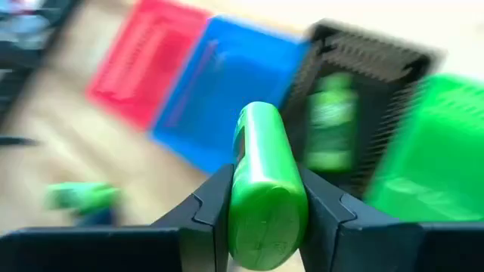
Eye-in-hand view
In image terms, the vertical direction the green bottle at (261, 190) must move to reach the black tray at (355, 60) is up.
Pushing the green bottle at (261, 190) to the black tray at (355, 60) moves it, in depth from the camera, farther
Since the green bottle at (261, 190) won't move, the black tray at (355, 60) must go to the left in the image to meet it.
